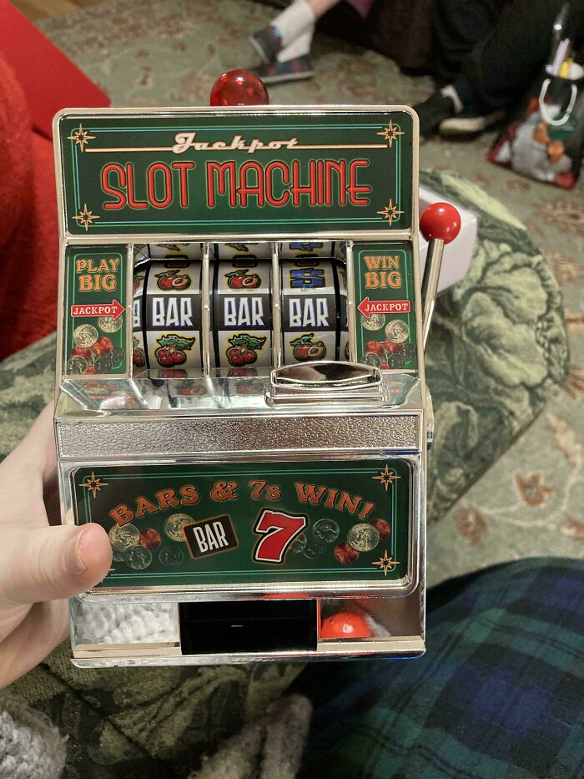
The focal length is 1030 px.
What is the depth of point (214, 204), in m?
0.351
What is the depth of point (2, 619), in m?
0.348
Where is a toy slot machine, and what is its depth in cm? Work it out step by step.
Pixel: (246, 381)
Opposite edges: (238, 109), (254, 656)
Size in pixels = √((254 - 238)² + (656 - 109)²) = 547 px
Real size ≈ 18.5 cm
Distance from the camera = focal length · real size / size in pixels = 1030 · 18.5 / 547 = 34.8 cm
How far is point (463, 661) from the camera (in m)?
0.398
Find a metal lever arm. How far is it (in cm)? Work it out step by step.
Pixel: (436, 238)
Opposite edges: (425, 348), (443, 203)
Size in pixels = √((443 - 425)² + (348 - 203)²) = 146 px
Real size ≈ 5.2 cm
Distance from the camera = focal length · real size / size in pixels = 1030 · 5.2 / 146 = 36.7 cm
